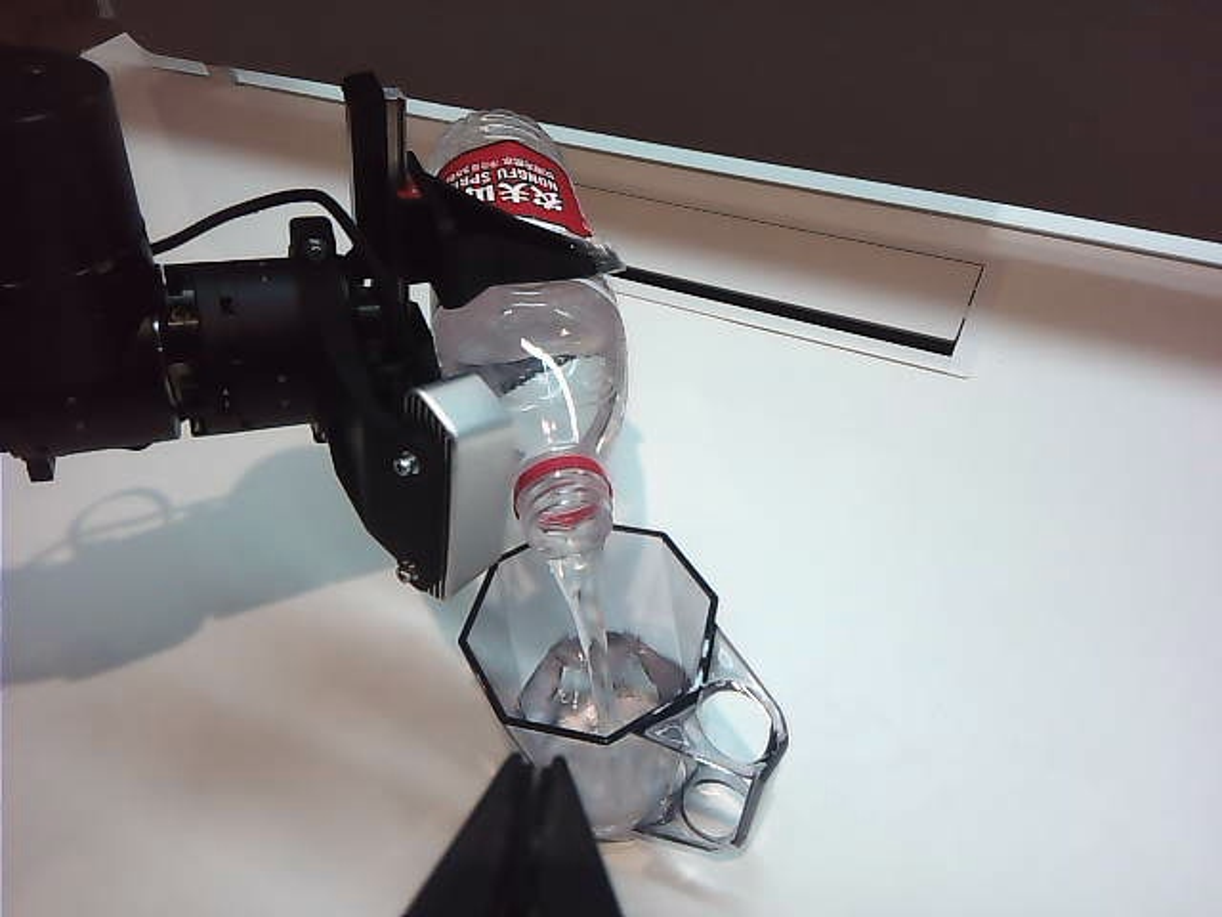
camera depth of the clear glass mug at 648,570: 303 mm.
